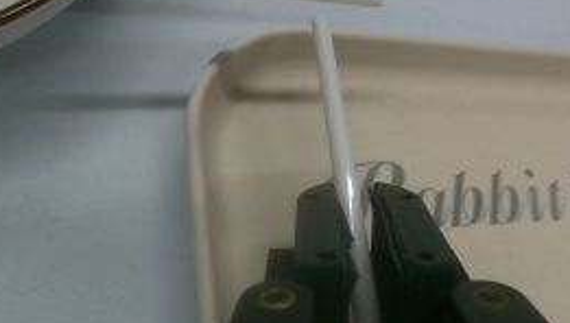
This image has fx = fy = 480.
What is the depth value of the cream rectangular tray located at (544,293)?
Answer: 13.0 centimeters
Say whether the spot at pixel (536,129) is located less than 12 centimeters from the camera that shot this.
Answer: No
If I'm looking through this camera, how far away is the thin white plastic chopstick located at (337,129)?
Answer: 10.4 centimeters
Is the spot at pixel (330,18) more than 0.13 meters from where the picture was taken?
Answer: Yes
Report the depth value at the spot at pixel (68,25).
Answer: 13.5 centimeters
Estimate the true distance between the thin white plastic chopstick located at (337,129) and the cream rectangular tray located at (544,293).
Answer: 8.2 centimeters
